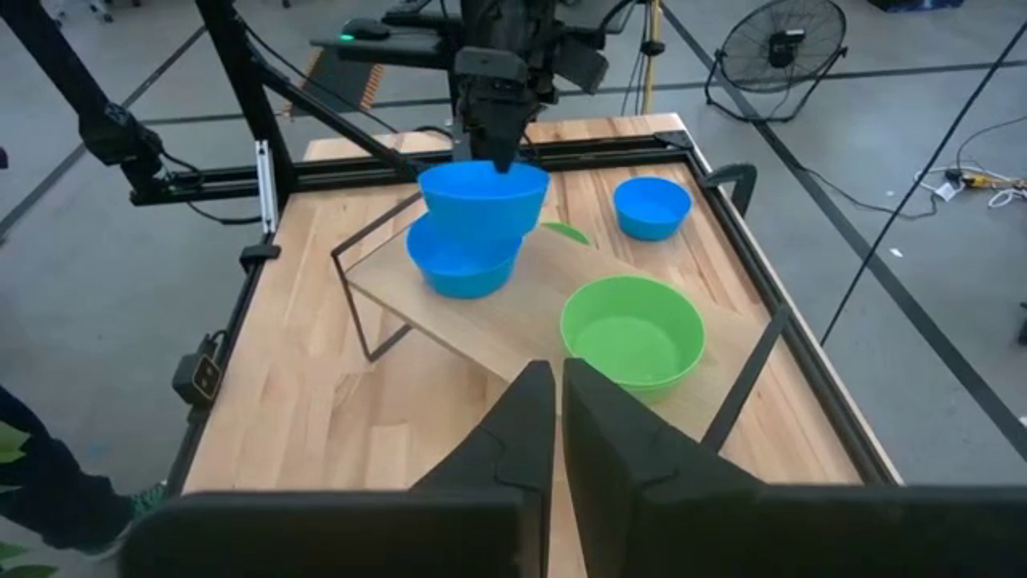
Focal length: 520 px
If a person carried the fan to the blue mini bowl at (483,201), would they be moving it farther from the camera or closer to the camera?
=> closer
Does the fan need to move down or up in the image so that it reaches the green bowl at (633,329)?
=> down
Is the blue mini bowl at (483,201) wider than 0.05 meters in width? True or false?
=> true
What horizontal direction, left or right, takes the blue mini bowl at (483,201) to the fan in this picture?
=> right
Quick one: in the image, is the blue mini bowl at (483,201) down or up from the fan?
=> down
